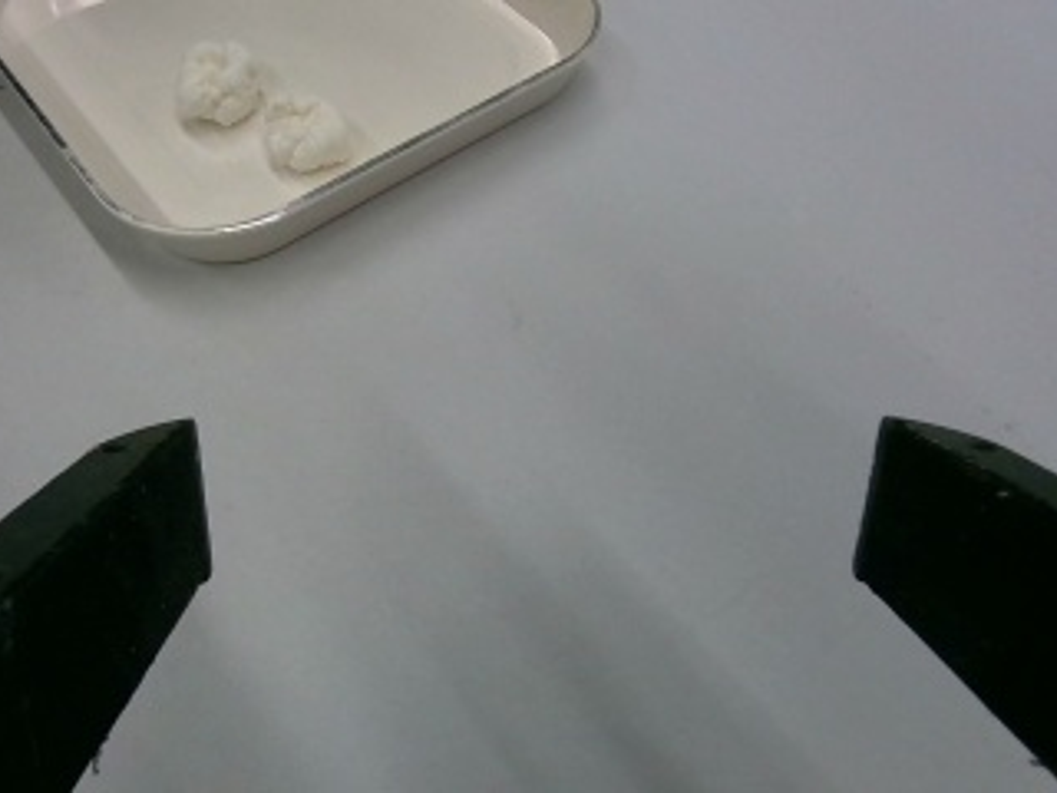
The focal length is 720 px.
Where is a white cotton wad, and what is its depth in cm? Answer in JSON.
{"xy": [219, 90], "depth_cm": 18.7}
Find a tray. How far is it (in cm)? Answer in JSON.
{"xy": [434, 71], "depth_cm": 21.1}
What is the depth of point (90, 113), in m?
0.20
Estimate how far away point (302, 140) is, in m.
0.18
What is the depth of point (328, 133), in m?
0.18
